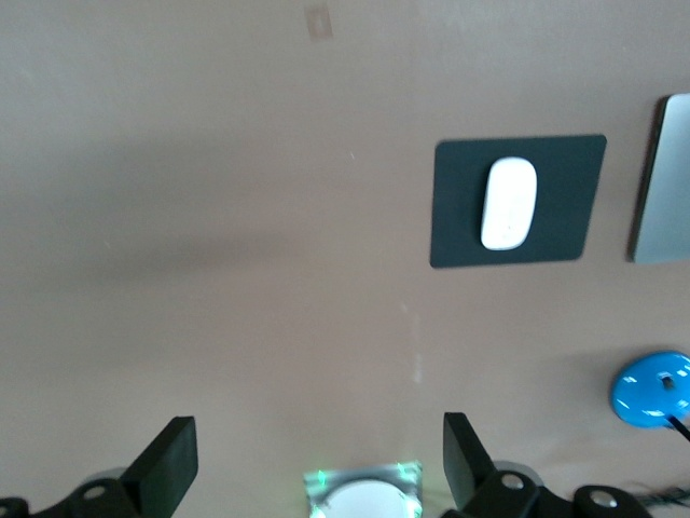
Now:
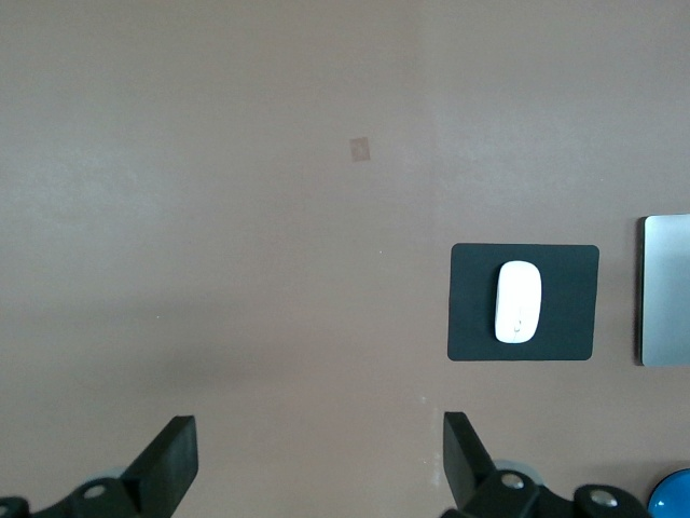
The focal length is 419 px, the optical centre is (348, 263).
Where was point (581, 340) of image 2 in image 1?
[573, 241]
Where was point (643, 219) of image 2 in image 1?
[665, 99]
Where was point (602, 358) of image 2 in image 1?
[592, 257]
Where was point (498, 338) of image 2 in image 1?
[485, 244]
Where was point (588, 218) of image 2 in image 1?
[599, 101]
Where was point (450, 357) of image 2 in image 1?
[432, 265]
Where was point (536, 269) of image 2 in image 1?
[531, 166]
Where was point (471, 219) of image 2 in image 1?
[459, 109]
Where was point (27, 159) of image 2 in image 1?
out of view
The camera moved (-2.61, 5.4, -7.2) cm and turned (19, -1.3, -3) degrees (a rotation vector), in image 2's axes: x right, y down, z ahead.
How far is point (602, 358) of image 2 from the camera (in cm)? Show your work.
Same point in image 1: (592, 257)
Lens distortion: small
Corrected for the turn = (592, 257) rotated by (-19, 1.3, 3) degrees = (616, 416)
Parallax in y = 416 − 358 = 58 px
Pixels from centre = 416 − 263 = 153 px
Depth = (focal length × move down − pixels from centre × move ahead) / parallax = (419 × 5.4 − 153 × (-7.2)) / 58 = (2262.6 − (-1101.6)) / 58 = 3364.2 / 58 = 58.0 cm
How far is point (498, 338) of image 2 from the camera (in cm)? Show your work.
Same point in image 1: (485, 244)
Lens distortion: small
Corrected for the turn = (485, 244) rotated by (-19, 1.3, 3) degrees = (499, 395)
Parallax in y = 395 − 338 = 57 px
Pixels from centre = 395 − 263 = 132 px
Depth = (focal length × move down − pixels from centre × move ahead) / parallax = (419 × 5.4 − 132 × (-7.2)) / 57 = (2262.6 − (-950.4)) / 57 = 3213 / 57 = 56.4 cm
